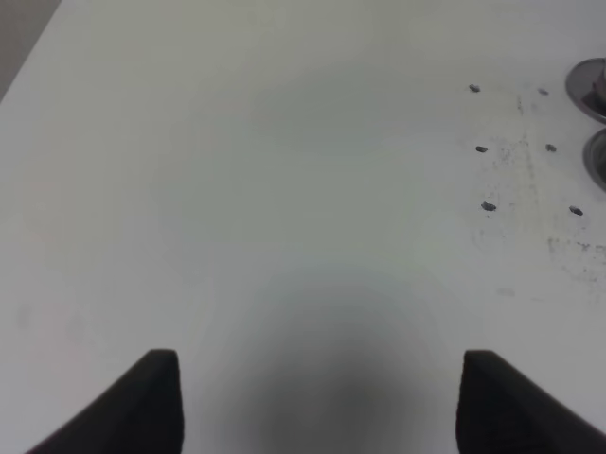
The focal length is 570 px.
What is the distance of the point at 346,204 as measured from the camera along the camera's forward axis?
0.448 meters

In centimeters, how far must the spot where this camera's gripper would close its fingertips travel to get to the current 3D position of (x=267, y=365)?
25.1

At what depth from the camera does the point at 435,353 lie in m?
0.379

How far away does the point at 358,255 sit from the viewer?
421 millimetres

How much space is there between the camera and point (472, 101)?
52.7 centimetres

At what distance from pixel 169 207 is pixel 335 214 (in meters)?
0.126

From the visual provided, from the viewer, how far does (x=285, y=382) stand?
1.184 feet

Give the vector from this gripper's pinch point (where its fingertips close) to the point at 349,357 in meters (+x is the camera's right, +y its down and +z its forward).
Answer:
(0.024, 0.053, 0.249)

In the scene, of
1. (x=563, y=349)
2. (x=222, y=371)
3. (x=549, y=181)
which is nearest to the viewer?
(x=222, y=371)

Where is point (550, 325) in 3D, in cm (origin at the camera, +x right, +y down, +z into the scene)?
(16.6, 6.5, 39.7)

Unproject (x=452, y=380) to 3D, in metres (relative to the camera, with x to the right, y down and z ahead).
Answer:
(0.027, 0.028, 0.108)

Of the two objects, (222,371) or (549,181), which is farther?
(549,181)

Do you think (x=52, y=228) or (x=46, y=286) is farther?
(x=52, y=228)

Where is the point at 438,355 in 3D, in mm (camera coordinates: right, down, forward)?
(86, 82, 378)

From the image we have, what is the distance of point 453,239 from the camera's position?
0.435 metres

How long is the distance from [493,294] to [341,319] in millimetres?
112

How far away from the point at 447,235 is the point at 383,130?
0.383ft

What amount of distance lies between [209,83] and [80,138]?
12.2 cm

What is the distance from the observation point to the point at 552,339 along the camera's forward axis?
391 mm

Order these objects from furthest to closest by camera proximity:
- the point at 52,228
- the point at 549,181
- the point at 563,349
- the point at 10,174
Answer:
the point at 549,181, the point at 10,174, the point at 52,228, the point at 563,349

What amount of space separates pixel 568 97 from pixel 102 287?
0.438 metres

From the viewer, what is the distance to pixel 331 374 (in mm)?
366

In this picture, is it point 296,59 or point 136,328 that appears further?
point 296,59

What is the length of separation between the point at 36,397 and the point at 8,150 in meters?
0.213

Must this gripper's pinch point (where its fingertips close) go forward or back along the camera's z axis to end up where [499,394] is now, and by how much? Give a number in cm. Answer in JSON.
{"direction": "back", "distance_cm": 2.3}

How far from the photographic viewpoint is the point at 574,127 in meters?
0.515

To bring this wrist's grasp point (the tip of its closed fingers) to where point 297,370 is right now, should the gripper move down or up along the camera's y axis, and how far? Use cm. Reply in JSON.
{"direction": "down", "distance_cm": 5.9}
